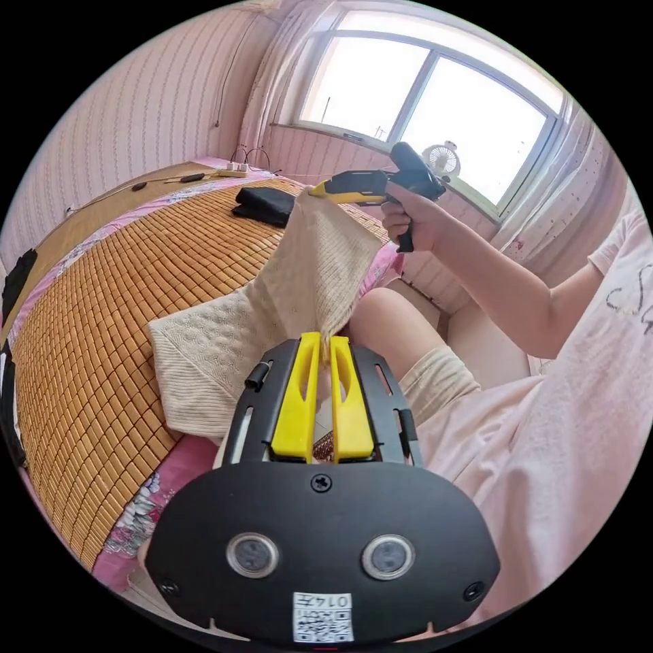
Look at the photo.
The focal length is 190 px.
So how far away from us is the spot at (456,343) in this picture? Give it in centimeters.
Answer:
131.3
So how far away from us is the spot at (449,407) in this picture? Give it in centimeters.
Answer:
23.9
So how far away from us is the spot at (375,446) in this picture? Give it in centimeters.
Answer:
6.2
